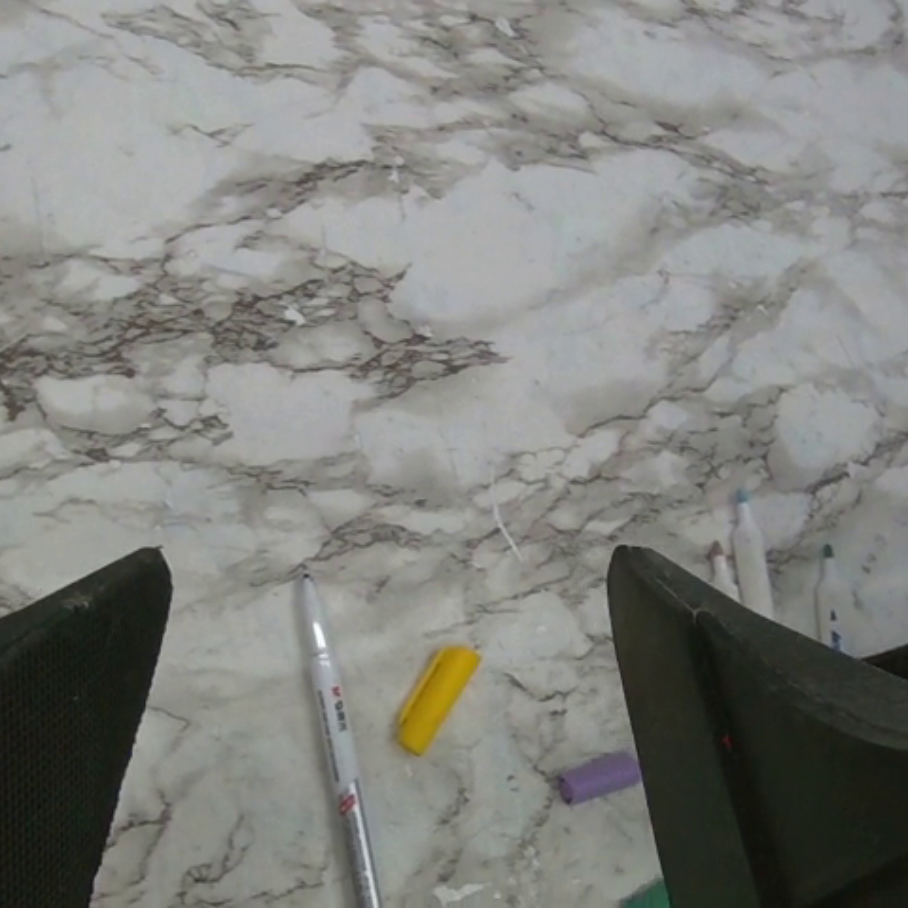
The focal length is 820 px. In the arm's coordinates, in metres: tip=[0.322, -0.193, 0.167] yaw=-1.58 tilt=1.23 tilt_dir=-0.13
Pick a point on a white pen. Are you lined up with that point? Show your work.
White pen: at (322, 663)
Going straight down, the gripper lands at: (261, 654)
Gap right in the picture ≈ 0.020 m
Gap up in the picture ≈ -0.003 m
Picture right, in the arm's axes = (cos(yaw), sin(yaw)) = (cos(-1.58), sin(-1.58)) = (-0.009, -1.000)
Picture up, in the arm's axes = (-sin(yaw), cos(yaw)) = (1.000, -0.009)
Move = gap right · picture right + gap up · picture up = 0.020 · (-0.009, -1.000) + (-0.003) · (1.000, -0.009) = (-0.003, -0.020) m
New position = tip + move = (0.322, -0.193) + (-0.003, -0.020) = (0.319, -0.213) m
Length of the move = √((-0.003)² + (-0.020)²) = 0.02022 m
Lined up (within 0.02 m)? 0.02022 ≥ 0.02, so no
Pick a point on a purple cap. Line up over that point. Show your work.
Purple cap: at (606, 774)
Going straight down, the gripper lands at: (261, 654)
Gap right in the picture ≈ 0.129 m
Gap up in the picture ≈ -0.041 m
Picture right, in the arm's axes = (cos(yaw), sin(yaw)) = (cos(-1.58), sin(-1.58)) = (-0.009, -1.000)
Picture up, in the arm's axes = (-sin(yaw), cos(yaw)) = (1.000, -0.009)
Move = gap right · picture right + gap up · picture up = 0.129 · (-0.009, -1.000) + (-0.041) · (1.000, -0.009) = (-0.042, -0.129) m
New position = tip + move = (0.322, -0.193) + (-0.042, -0.129) = (0.280, -0.322) m
Length of the move = √((-0.042)² + (-0.129)²) = 0.136 m
Lined up before the move (within 0.02 m)? 0.136 ≥ 0.02, so no
